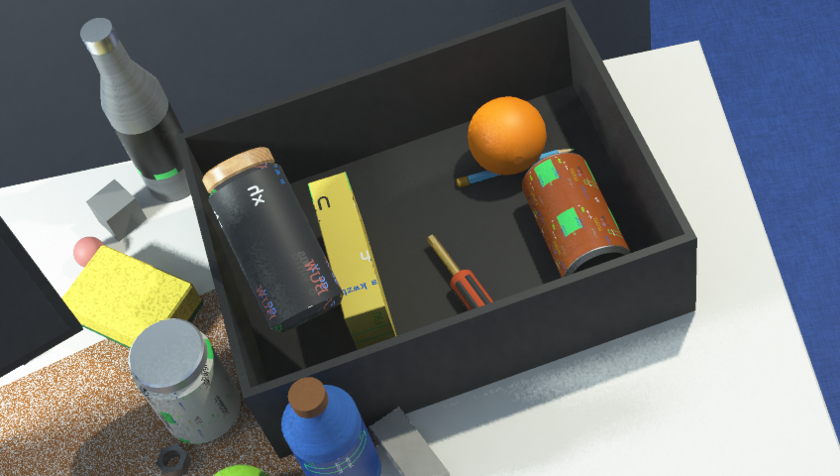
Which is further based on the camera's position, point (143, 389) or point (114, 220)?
point (114, 220)

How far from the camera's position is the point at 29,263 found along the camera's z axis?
1.076m

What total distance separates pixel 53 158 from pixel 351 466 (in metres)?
0.909

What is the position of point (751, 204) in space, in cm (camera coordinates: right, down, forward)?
(31.5, -3.2, 126.6)

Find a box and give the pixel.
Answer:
(352,261)

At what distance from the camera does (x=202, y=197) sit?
124.0cm

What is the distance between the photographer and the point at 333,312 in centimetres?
126.8

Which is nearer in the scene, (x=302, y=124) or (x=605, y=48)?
(x=302, y=124)

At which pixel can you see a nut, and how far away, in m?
(168,455), 1.208 m

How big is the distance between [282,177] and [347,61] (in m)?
0.632

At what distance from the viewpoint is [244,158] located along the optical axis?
1.138 m

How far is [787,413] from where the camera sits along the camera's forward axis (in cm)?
114.4

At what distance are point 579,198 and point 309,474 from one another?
0.348m

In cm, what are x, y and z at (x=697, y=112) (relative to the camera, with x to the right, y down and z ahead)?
(27.9, -12.6, 133.6)

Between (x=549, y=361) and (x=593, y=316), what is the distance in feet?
0.223

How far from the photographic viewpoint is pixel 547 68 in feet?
4.403

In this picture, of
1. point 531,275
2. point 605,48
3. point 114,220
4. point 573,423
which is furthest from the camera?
point 605,48

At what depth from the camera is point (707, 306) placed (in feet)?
3.980

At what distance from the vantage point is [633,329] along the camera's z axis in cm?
120.3
